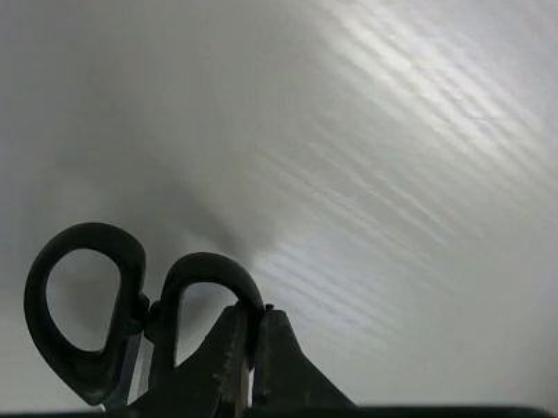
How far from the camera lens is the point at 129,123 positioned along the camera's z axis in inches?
5.61

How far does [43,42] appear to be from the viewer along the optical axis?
0.132m

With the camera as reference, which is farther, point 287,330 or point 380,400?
point 380,400

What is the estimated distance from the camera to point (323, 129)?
0.147 m

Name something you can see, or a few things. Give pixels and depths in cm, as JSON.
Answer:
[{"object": "scissors", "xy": [89, 312], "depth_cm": 16.6}]

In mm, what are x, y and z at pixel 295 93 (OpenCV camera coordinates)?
(4, -30, 142)

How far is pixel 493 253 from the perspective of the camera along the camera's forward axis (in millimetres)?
169

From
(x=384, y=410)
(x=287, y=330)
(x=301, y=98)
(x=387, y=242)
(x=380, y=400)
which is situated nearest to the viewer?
(x=384, y=410)

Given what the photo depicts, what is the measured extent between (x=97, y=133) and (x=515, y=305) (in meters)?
0.142

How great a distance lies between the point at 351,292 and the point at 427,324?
0.031 metres

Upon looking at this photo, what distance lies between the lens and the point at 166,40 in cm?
13.4

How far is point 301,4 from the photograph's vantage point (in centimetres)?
13.3

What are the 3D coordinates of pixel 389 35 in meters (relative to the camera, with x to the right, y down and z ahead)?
(0.027, -0.043, 0.137)

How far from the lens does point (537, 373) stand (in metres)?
0.194

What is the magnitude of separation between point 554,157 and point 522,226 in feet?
0.075

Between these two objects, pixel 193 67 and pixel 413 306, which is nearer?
pixel 193 67

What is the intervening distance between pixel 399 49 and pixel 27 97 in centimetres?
9.4

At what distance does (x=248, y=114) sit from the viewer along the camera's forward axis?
14.4 cm
